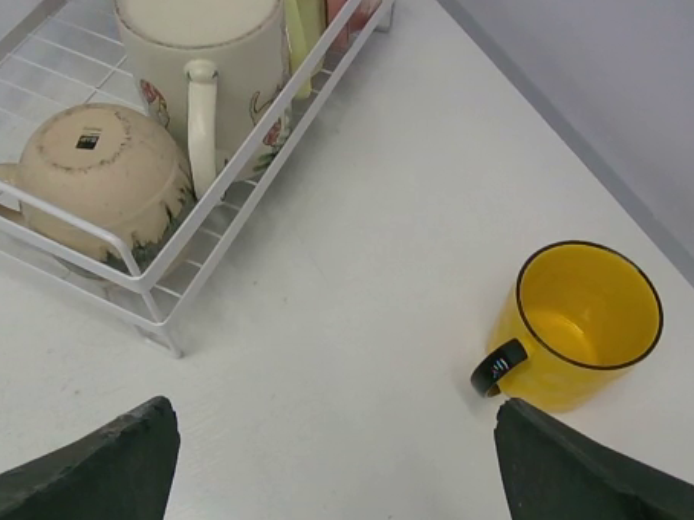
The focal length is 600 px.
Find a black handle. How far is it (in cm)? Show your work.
Position in the image: (509, 355)
Edges: (479, 390), (519, 342)
Apparent span = √((519 - 479)² + (390 - 342)²) = 62 px
Actual span ≈ 3.8 cm
Depth = focal length · actual span / apparent span = 600 · 3.8 / 62 = 36.8 cm
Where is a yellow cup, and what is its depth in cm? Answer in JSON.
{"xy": [580, 320], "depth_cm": 42.5}
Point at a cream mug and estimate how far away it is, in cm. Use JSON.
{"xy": [210, 45], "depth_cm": 33.8}
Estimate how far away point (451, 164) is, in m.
0.511
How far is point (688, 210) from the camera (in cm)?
47.6
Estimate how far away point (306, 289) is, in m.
0.448
